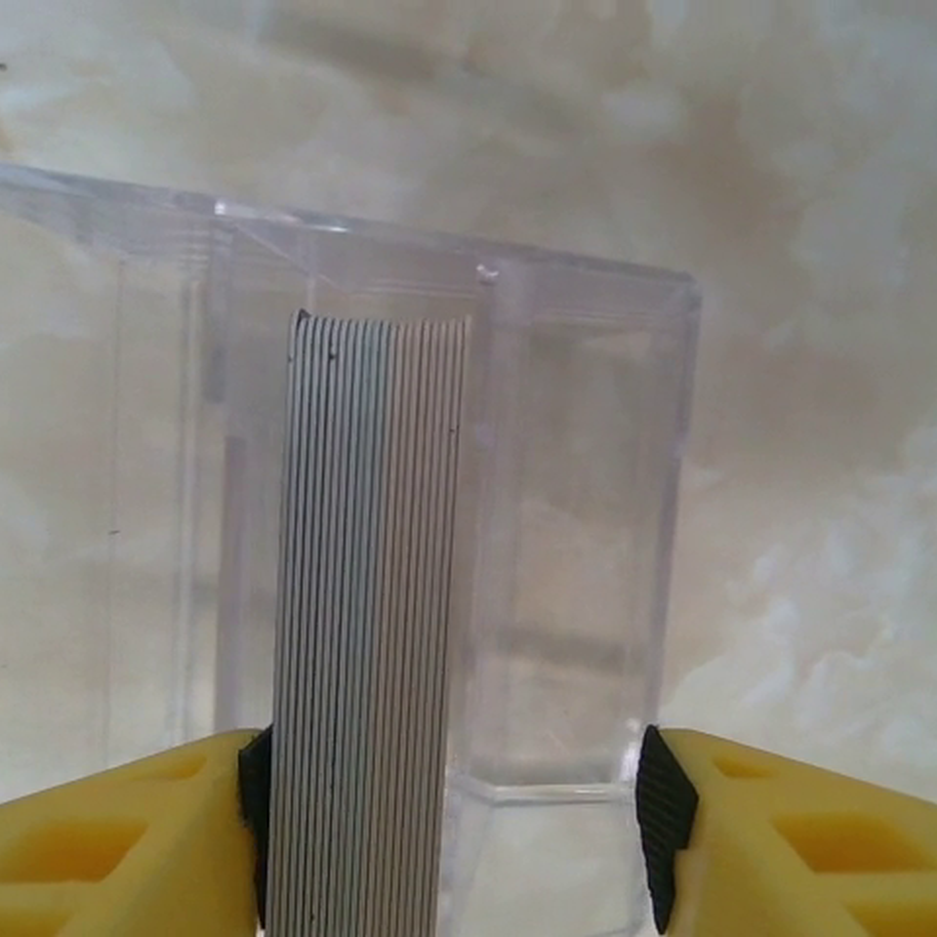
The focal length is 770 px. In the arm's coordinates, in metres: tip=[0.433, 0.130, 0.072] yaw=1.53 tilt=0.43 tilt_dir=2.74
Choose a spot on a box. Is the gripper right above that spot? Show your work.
Box: at (28, 488)
Going straight down, the gripper lands at: (462, 766)
Gap right in the picture: about -0.070 m
Gap up in the picture: about 0.031 m
Picture right, in the arm's axes = (cos(yaw), sin(yaw)) = (cos(1.53), sin(1.53)) = (0.041, 0.999)
Picture up, in the arm's axes = (-sin(yaw), cos(yaw)) = (-0.999, 0.041)
Move = gap right * picture right + gap up * picture up = -0.070 * (0.041, 0.999) + 0.031 * (-0.999, 0.041) = (-0.034, -0.069) m
New position = tip + move = (0.433, 0.130) + (-0.034, -0.069) = (0.399, 0.061) m
Length of the move = sqrt((-0.034)^2 + (-0.069)^2) = 0.077 m
Lined up (within 0.02 m)? 0.077 >= 0.02, so no
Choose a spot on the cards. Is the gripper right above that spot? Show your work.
Cards: at (377, 586)
Going straight down, the gripper lands at: (462, 766)
Gap right in the picture: about -0.011 m
Gap up in the picture: about 0.024 m
Picture right, in the arm's axes = (cos(yaw), sin(yaw)) = (cos(1.53), sin(1.53)) = (0.041, 0.999)
Picture up, in the arm's axes = (-sin(yaw), cos(yaw)) = (-0.999, 0.041)
Move = gap right * picture right + gap up * picture up = -0.011 * (0.041, 0.999) + 0.024 * (-0.999, 0.041) = (-0.024, -0.010) m
New position = tip + move = (0.433, 0.130) + (-0.024, -0.010) = (0.409, 0.120) m
Length of the move = sqrt((-0.024)^2 + (-0.010)^2) = 0.026 m
Lined up (within 0.02 m)? 0.026 >= 0.02, so no
